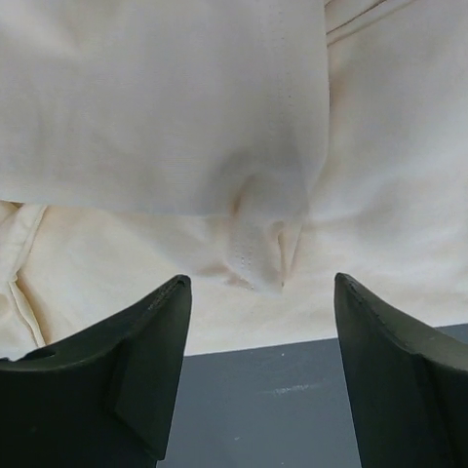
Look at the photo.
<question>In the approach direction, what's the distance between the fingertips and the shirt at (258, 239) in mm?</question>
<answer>The remaining forward travel before the fingers are even with the shirt at (258, 239) is 22 millimetres.</answer>
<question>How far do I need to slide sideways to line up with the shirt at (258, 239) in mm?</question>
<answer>I need to move sideways to line up with the shirt at (258, 239), and the move is 1 millimetre to the left.</answer>
